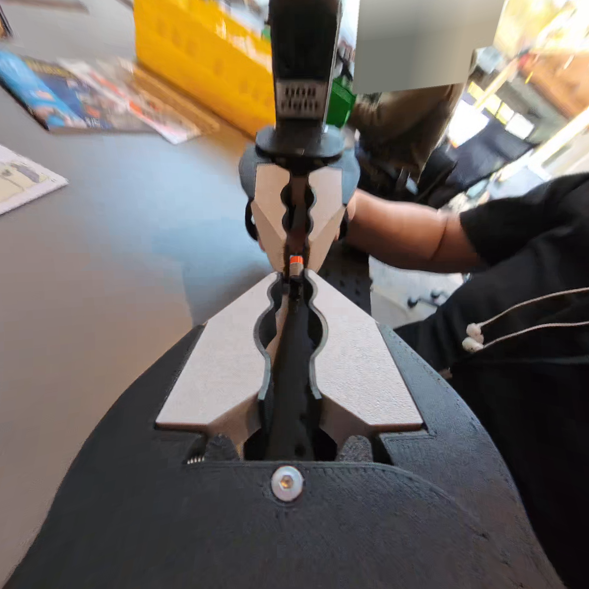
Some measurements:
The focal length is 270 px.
Need the closer of point <281, 372> and point <213, 368> to the camera.
A) point <213, 368>
B) point <281, 372>
A)
does point <160, 414> sit further than 3 cm away from the lens
A) Yes
B) No
A)
How far does the camera sit from point <328, 431>?
A) 4.2 cm
B) 7.3 cm
B)
How far is point <55, 503> from me, looking through this camera?
A) 5.1 cm
B) 0.6 cm
C) 1.2 cm
D) 2.4 cm
A)
Depth of point <430, 140> from the viewer?
A) 50.1 cm
B) 11.0 cm
C) 106.9 cm
D) 23.5 cm
C)
quick q: point <276, 425> under 10 cm from the cam?
A) Yes
B) No
B)
